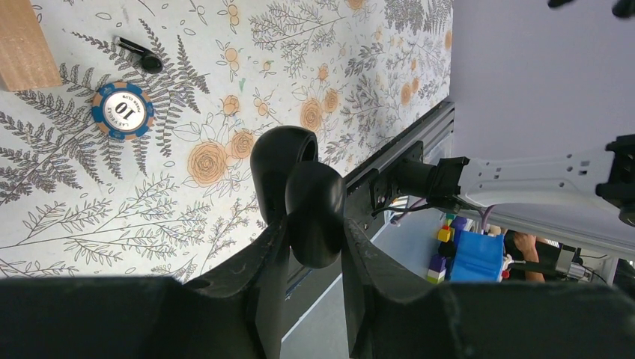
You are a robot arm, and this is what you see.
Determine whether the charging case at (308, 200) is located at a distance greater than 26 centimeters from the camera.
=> no
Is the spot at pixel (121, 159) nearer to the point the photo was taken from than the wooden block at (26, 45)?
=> no
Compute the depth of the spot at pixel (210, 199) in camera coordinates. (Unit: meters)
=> In this image, the depth of the spot at pixel (210, 199) is roughly 0.299 meters.
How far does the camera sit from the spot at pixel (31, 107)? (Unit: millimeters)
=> The range from the camera to the spot at pixel (31, 107) is 188 millimeters.
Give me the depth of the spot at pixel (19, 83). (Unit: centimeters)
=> From the viewpoint of this photo, the spot at pixel (19, 83) is 17.3 centimeters away.
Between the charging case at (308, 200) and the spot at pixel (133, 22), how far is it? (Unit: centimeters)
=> The vector from the spot at pixel (133, 22) to the charging case at (308, 200) has a length of 20.1 centimeters.
